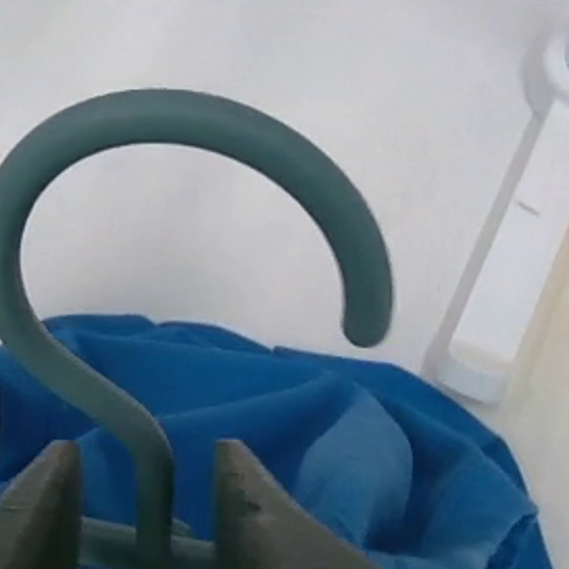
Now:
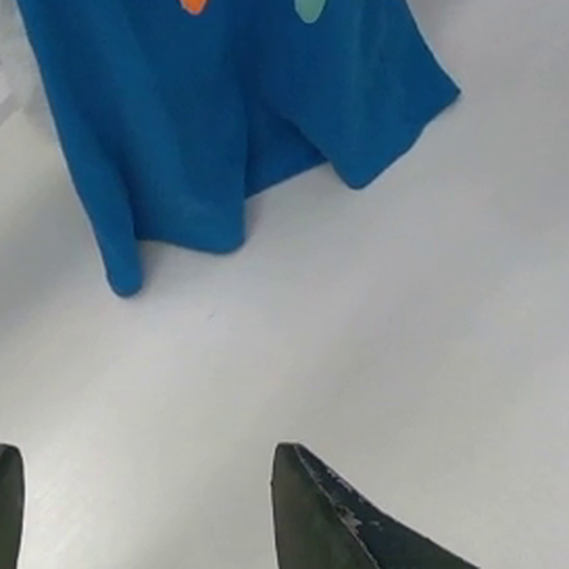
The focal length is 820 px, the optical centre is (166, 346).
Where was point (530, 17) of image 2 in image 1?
out of view
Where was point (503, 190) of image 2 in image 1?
out of view
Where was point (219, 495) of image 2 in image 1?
hidden
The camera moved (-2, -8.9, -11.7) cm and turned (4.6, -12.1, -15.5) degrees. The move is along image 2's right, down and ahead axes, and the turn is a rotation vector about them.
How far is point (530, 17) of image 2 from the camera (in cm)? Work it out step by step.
Same point in image 1: out of view, so can't triangulate
Depth: about 66.7 cm
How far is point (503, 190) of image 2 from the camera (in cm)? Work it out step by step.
Same point in image 1: out of view, so can't triangulate
Depth: about 60.0 cm
